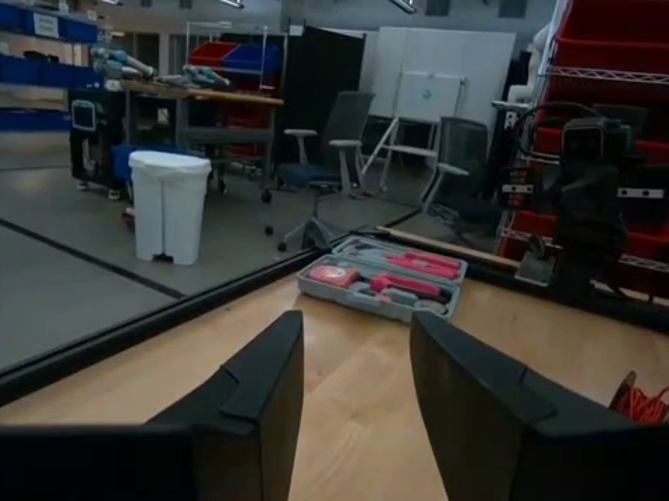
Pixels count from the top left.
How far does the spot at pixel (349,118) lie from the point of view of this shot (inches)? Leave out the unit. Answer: 127.5
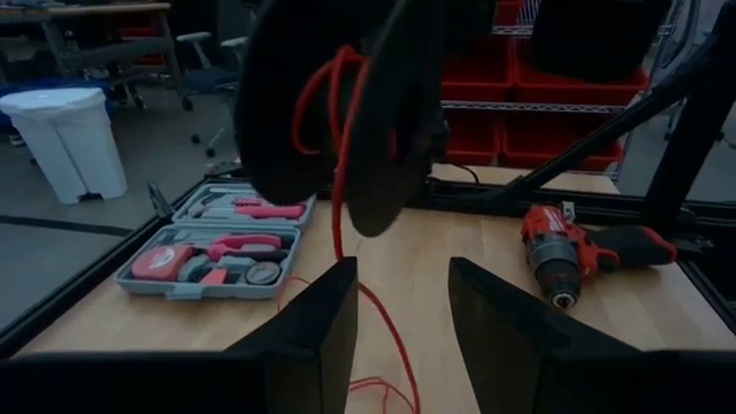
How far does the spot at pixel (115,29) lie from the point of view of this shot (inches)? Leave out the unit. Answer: 134.5
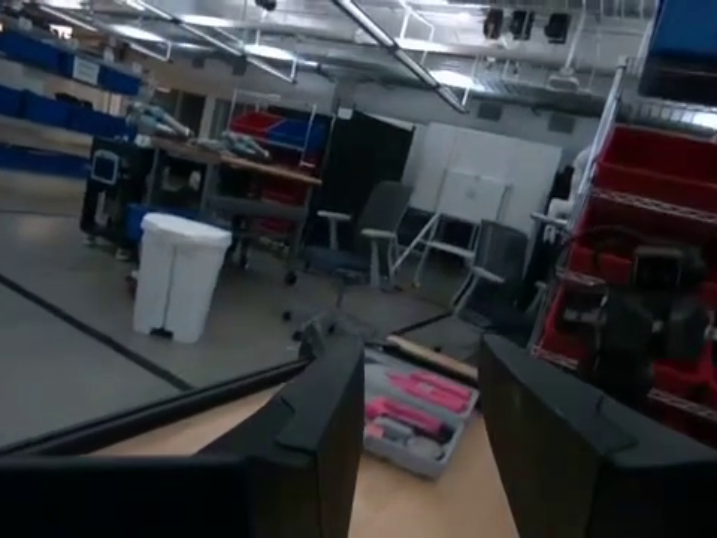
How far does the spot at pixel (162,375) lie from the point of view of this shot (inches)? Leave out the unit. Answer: 88.1
